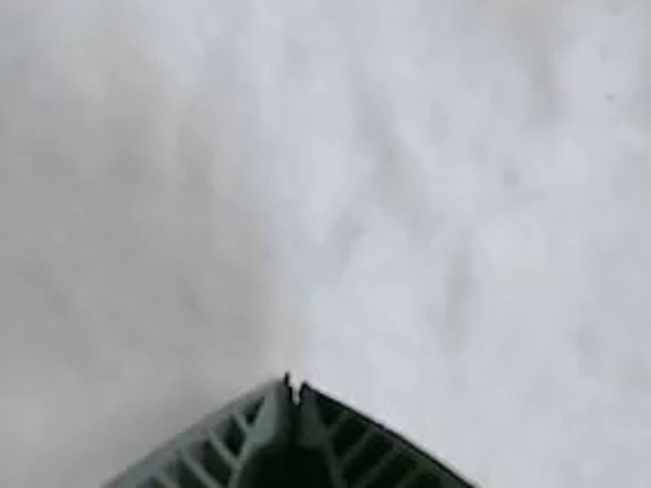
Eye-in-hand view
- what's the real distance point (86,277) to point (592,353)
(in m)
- 0.067 metres.
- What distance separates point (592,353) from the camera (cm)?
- 13.3 centimetres.
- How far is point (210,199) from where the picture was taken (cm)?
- 13.5 centimetres.
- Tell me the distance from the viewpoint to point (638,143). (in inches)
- 5.0 inches.
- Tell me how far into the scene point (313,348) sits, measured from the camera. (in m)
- 0.138 metres.
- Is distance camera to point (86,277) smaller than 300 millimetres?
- Yes.
